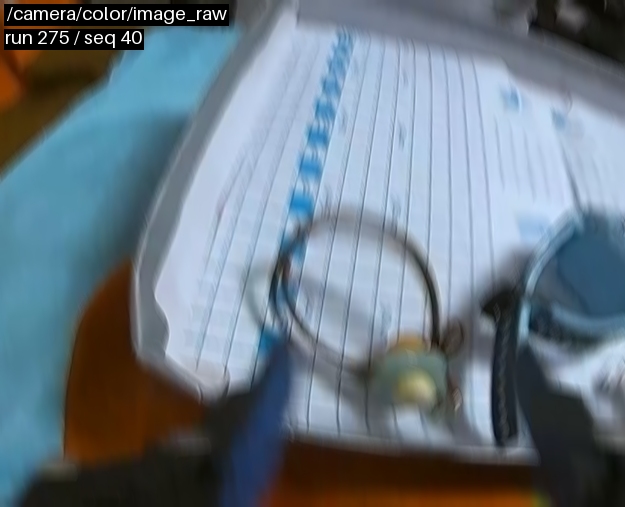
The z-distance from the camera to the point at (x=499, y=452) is 0.119 m.
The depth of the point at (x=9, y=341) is 0.195 m.
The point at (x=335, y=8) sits 0.263 m from the camera.
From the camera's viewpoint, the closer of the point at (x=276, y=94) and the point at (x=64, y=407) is the point at (x=64, y=407).
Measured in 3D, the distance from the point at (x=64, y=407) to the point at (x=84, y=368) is 0.020 m.
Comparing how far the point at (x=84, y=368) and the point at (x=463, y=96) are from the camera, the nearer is the point at (x=84, y=368).
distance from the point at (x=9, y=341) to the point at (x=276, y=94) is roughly 0.183 m
